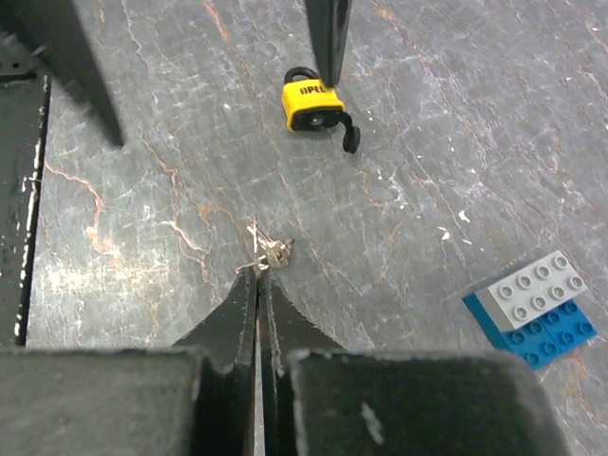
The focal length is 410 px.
Question: Camera distance of pixel <487, 77>? (Unit: m)
Answer: Roughly 0.418 meters

Question: Distance of pixel <196, 98> relative to pixel <270, 52>? (Unit: m)
Answer: Roughly 0.089 meters

Question: what depth is pixel <485, 226> at
(Unit: m)
Answer: Roughly 0.357 meters

Question: Is pixel <270, 52> more in the foreground than pixel <595, 308>? True or false?
Answer: False

Question: For this image, determine the depth of pixel <162, 26>. (Unit: m)
Answer: Roughly 0.397 meters

